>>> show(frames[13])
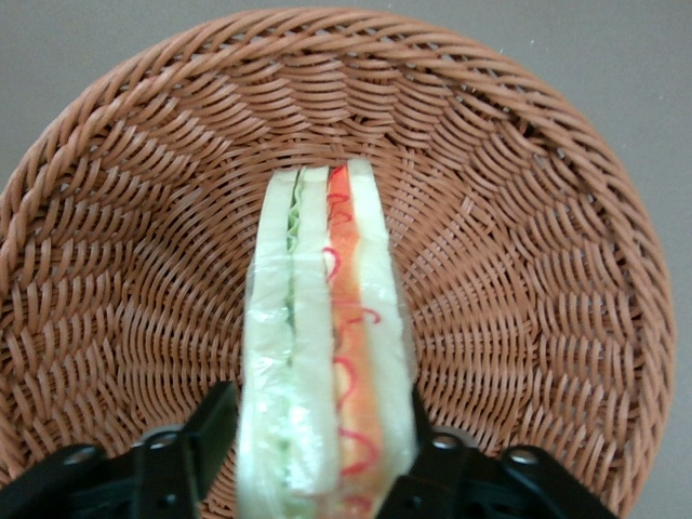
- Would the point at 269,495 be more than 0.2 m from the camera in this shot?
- No.
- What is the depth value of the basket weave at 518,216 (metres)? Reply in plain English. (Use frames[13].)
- The depth of the basket weave at 518,216 is 0.201 m.
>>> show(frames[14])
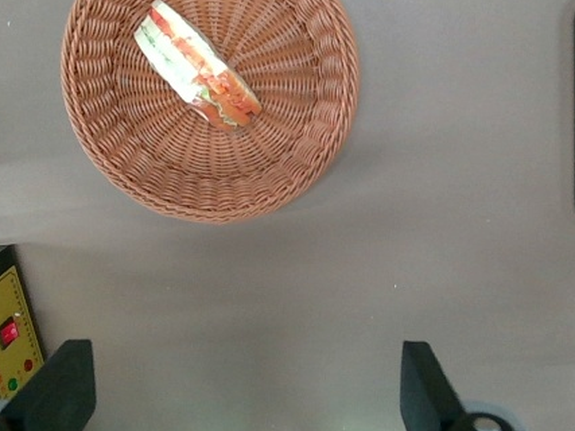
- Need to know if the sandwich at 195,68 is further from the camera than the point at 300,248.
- No.
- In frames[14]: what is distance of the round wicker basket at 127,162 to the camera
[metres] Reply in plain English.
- The range from the camera to the round wicker basket at 127,162 is 0.550 m.
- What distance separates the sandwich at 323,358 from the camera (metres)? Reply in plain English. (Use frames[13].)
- The estimated depth of the sandwich at 323,358 from the camera is 0.137 m.
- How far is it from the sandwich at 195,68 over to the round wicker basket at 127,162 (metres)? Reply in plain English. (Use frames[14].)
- The segment joining the sandwich at 195,68 and the round wicker basket at 127,162 has a length of 0.131 m.
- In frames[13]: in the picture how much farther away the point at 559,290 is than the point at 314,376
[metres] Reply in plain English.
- How much farther the point at 559,290 is than the point at 314,376 from the camera: 0.068 m.
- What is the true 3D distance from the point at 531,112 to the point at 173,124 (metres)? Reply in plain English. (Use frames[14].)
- The distance separating the point at 531,112 and the point at 173,124 is roughly 0.393 m.
